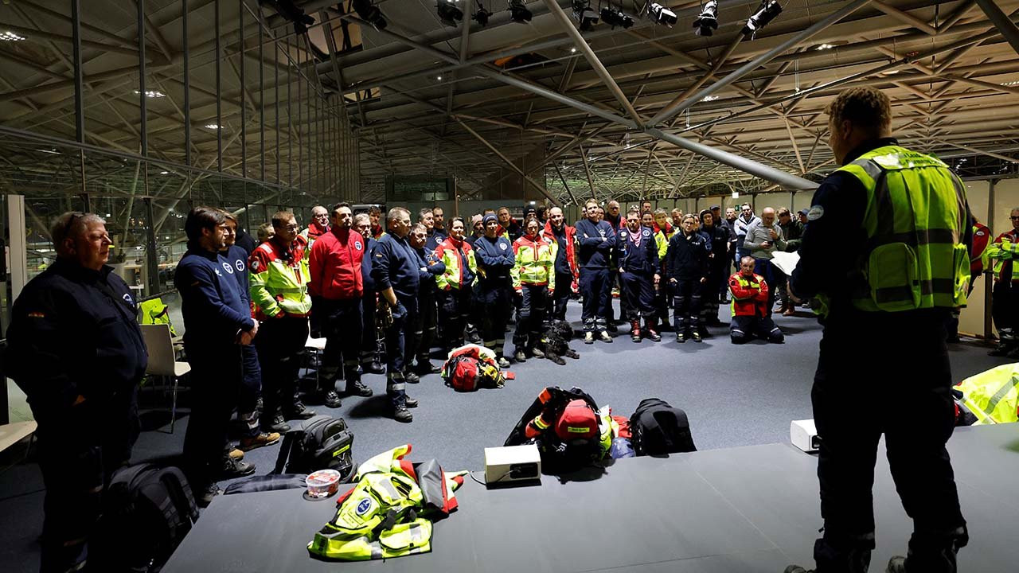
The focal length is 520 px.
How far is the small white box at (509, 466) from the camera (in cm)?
291.2
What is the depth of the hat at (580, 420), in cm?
300.2
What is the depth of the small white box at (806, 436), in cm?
324.2
